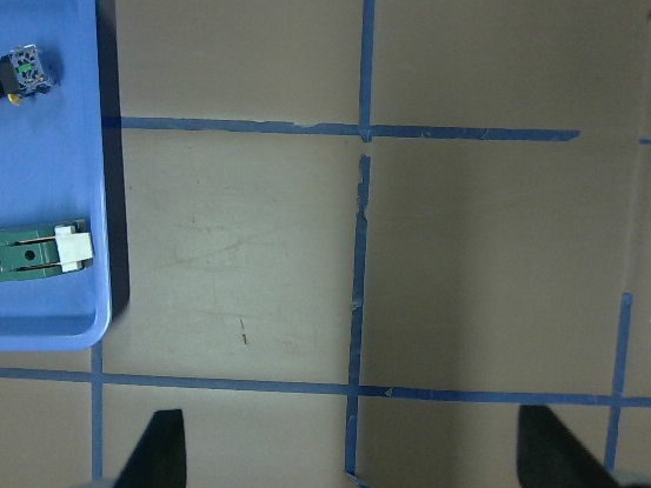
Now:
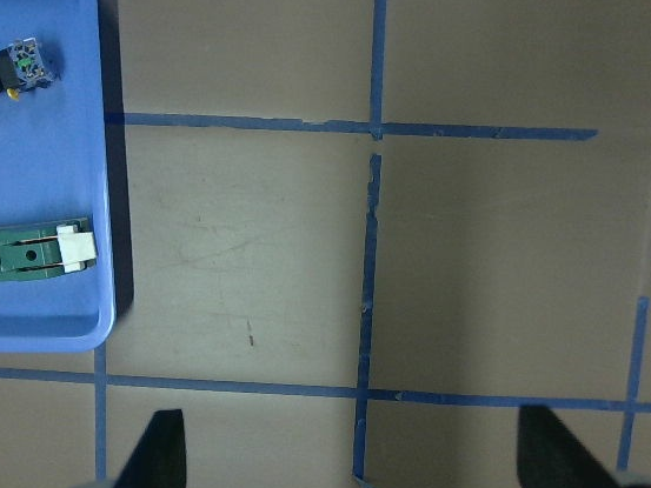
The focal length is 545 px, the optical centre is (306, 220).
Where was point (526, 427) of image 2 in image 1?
on the gripper
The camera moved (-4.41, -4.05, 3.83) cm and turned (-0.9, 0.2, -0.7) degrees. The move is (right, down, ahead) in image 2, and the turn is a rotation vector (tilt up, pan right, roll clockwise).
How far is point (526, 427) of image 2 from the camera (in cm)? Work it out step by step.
Match in image 1: it moves with the camera, so can't triangulate
Estimated depth ≈ 13.8 cm
